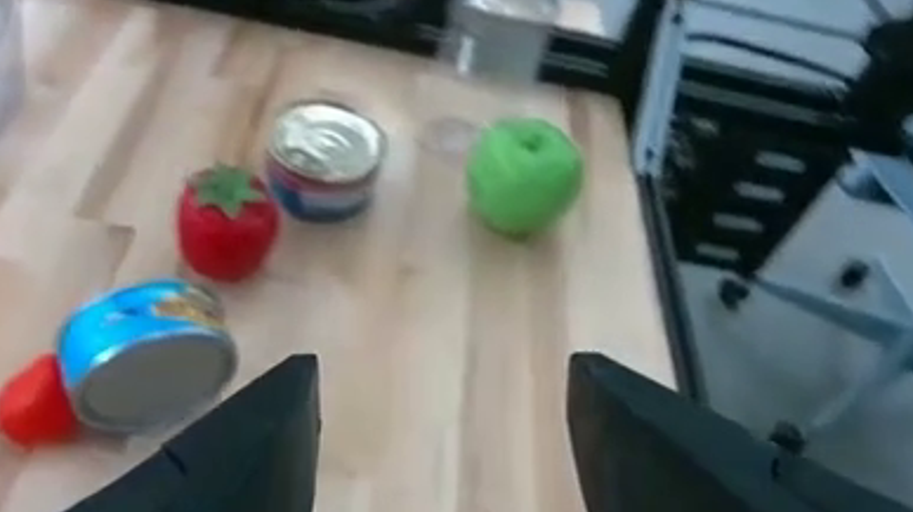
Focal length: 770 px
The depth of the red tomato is 444 millimetres.
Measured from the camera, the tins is 359 millimetres away.
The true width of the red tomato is 61 millimetres.
